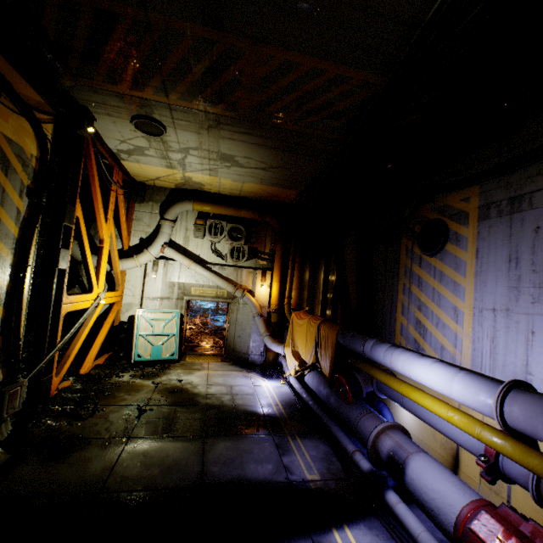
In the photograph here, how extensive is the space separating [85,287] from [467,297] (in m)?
12.5

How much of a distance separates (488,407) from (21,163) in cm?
804

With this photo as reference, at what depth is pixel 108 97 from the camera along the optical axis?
6.00 m

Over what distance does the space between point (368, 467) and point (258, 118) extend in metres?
7.42

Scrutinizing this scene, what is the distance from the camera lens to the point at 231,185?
1063 centimetres

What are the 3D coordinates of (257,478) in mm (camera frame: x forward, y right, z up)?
(4723, -244, -3608)

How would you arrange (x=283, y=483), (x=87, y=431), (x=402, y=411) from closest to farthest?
(x=283, y=483) → (x=87, y=431) → (x=402, y=411)

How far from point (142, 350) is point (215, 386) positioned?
11.0ft

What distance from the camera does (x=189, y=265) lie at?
36.4 feet

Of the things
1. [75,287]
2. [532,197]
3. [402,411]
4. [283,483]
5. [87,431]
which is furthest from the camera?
[75,287]

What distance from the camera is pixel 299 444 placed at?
233 inches

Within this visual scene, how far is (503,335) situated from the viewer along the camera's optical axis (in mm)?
4383

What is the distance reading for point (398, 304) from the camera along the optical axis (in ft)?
22.7

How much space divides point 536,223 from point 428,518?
4.68m

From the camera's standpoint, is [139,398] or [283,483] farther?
[139,398]

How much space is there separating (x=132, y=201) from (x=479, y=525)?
42.1 ft

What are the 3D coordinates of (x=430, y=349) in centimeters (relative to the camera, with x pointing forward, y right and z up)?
(578, 339, -167)

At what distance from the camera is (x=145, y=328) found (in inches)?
408

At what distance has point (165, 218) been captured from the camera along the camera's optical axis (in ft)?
35.9

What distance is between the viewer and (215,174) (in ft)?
31.8

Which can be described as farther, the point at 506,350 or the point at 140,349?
the point at 140,349

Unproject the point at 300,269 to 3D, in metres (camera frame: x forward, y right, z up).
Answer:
(11.77, 1.27, 0.09)

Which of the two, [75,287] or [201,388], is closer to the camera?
[201,388]
